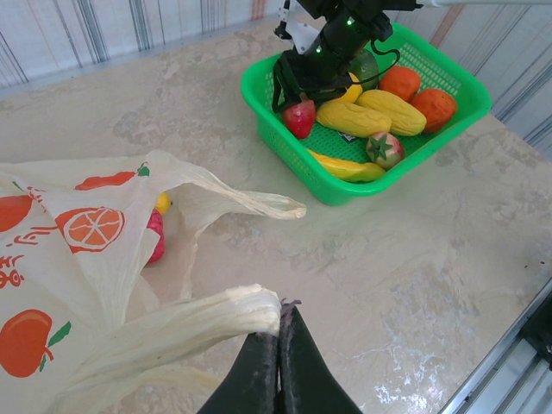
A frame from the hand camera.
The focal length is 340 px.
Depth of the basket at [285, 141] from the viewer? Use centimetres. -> The camera is 43.3 centimetres from the basket at [285, 141].
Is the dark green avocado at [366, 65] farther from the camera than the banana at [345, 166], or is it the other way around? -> It would be the dark green avocado.
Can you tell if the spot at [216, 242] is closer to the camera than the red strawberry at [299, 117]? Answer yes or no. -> yes
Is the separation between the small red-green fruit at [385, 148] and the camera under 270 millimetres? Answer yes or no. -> no
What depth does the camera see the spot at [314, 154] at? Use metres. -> Around 0.498 metres.
